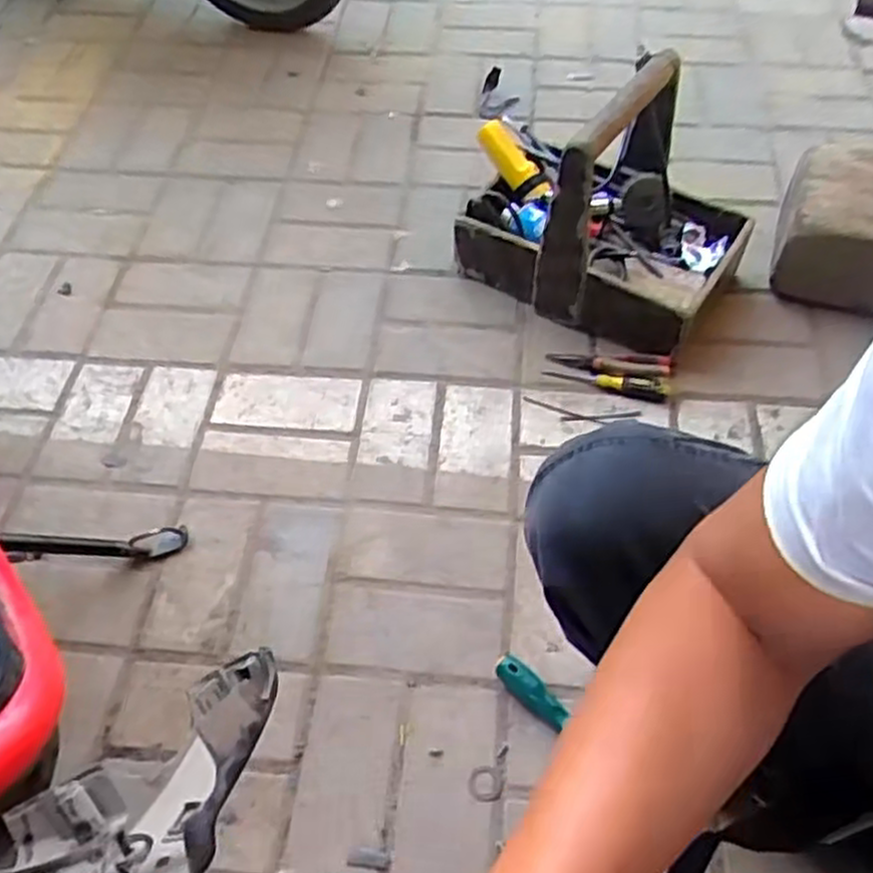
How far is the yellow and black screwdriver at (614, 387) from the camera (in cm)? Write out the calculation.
Edge pixels: (546, 375), (666, 383)
Physical size across the line of sight ≈ 15.6 cm
Size in the image = √((666 - 546)² + (383 - 375)²) = 120 px
Focal length ≈ 810 px
Depth = focal length × physical size / size in the image = 810 × 15.6 / 120 = 105.3 cm
